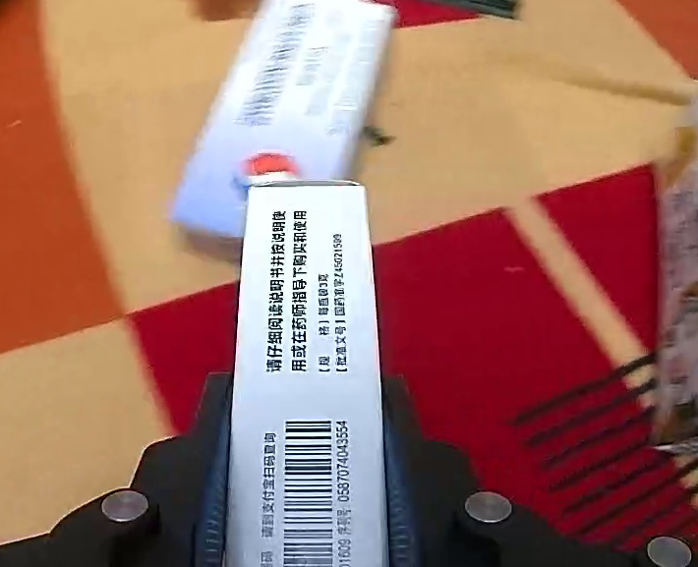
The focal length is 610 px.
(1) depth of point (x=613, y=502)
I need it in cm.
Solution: roughly 16.1 cm
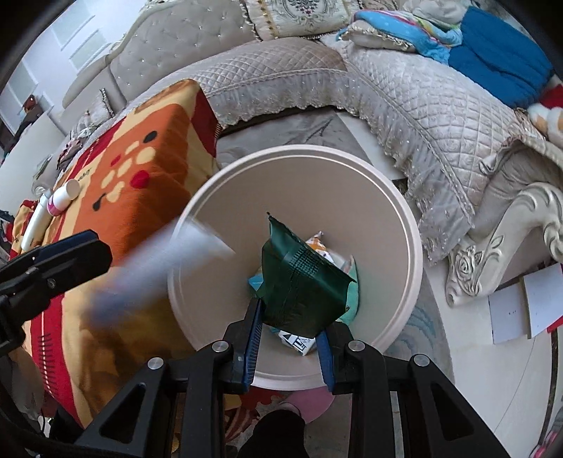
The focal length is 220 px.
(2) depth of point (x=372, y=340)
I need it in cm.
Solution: roughly 16.7 cm
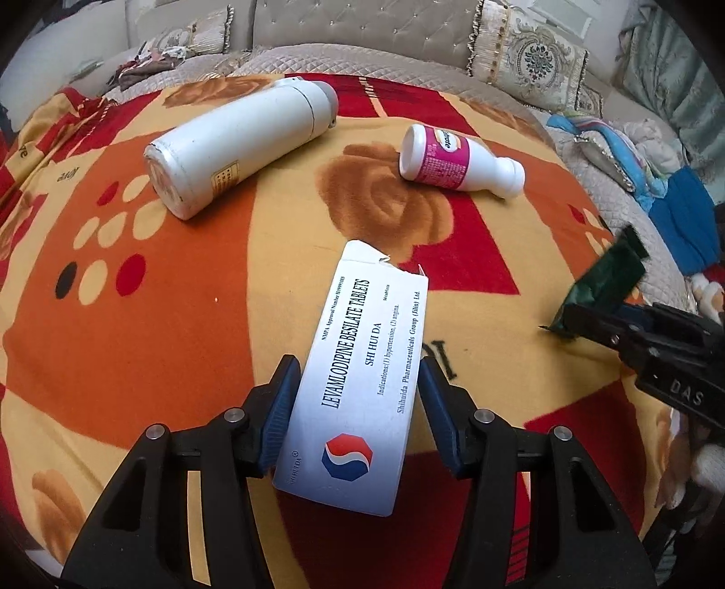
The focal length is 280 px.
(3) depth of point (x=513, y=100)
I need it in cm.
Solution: roughly 84.7 cm
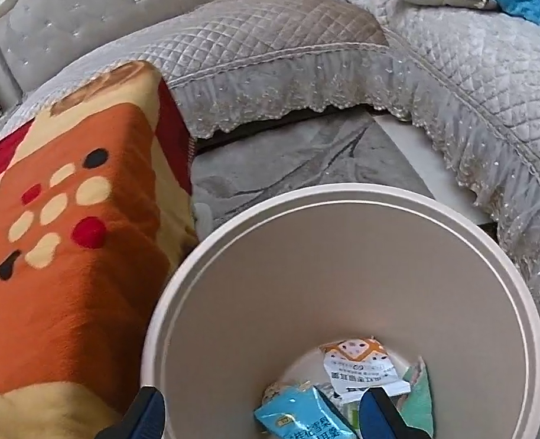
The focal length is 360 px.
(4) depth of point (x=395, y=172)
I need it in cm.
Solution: roughly 90.9 cm
